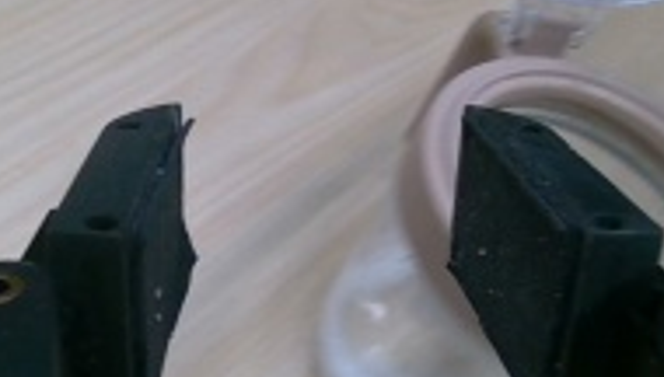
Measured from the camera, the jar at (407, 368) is 23.0 cm away.
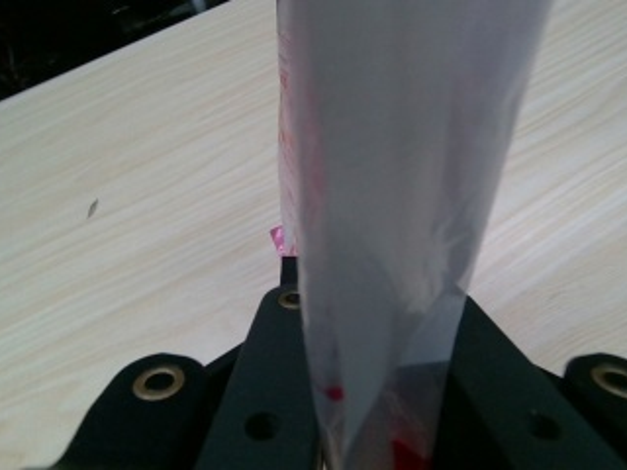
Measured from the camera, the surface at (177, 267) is 24.4 cm away.
